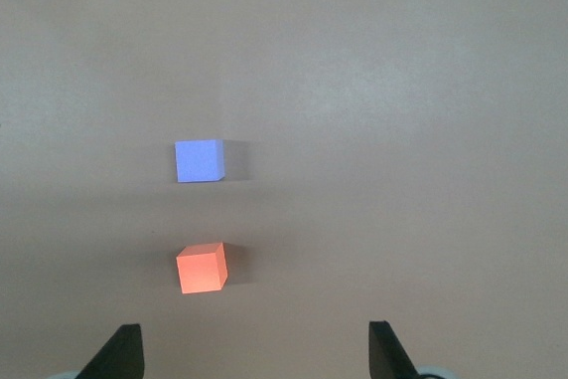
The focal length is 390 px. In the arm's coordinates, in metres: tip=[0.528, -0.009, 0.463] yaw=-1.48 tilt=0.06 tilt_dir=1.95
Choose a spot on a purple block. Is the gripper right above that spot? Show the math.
Purple block: at (200, 160)
Going straight down, the gripper lands at: (289, 187)
Error right in the image ≈ -0.125 m
Error up in the image ≈ 0.049 m
Image right, in the arm's axes = (cos(yaw), sin(yaw)) = (cos(-1.48), sin(-1.48)) = (0.091, -0.996)
Image up, in the arm's axes = (-sin(yaw), cos(yaw)) = (0.996, 0.091)
Move = error right × image right + error up × image up = -0.125 × (0.091, -0.996) + 0.049 × (0.996, 0.091) = (0.037, 0.129) m
Target = tip + move = (0.528, -0.009) + (0.037, 0.129) = (0.565, 0.120) m
Length of the move = √(0.037² + 0.129²) = 0.134 m
Lined up (within 0.02 m)? 0.134 ≥ 0.02, so no
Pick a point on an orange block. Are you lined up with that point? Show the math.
Orange block: at (202, 268)
Going straight down, the gripper lands at: (289, 187)
Error right in the image ≈ -0.131 m
Error up in the image ≈ -0.116 m
Image right, in the arm's axes = (cos(yaw), sin(yaw)) = (cos(-1.48), sin(-1.48)) = (0.091, -0.996)
Image up, in the arm's axes = (-sin(yaw), cos(yaw)) = (0.996, 0.091)
Move = error right × image right + error up × image up = -0.131 × (0.091, -0.996) + (-0.116) × (0.996, 0.091) = (-0.127, 0.120) m
Target = tip + move = (0.528, -0.009) + (-0.127, 0.120) = (0.401, 0.111) m
Length of the move = √((-0.127)² + 0.120²) = 0.175 m
Lined up (within 0.02 m)? 0.175 ≥ 0.02, so no
